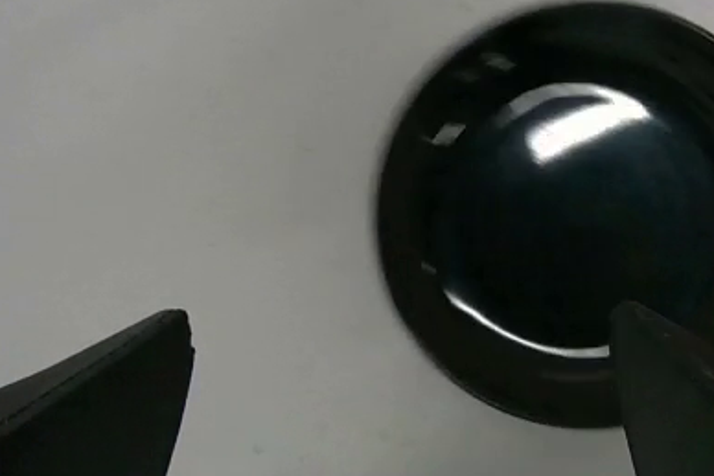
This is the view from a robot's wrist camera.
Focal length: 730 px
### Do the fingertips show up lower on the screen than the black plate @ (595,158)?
yes

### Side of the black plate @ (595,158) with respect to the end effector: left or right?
right

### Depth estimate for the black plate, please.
around 26.0 centimetres

